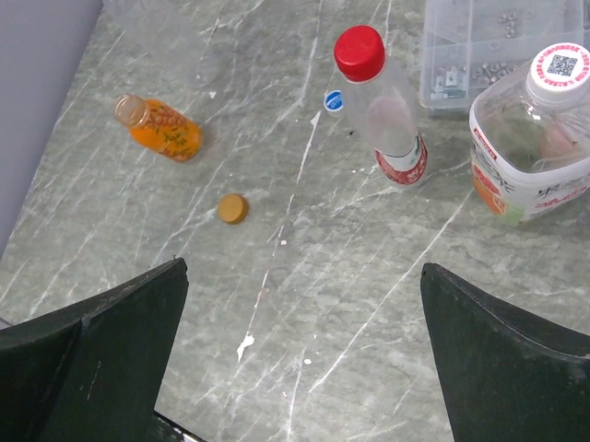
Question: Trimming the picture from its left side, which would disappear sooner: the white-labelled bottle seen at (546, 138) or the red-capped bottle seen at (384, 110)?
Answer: The red-capped bottle

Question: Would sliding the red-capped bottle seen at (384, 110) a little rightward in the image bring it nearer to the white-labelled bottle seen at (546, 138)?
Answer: Yes

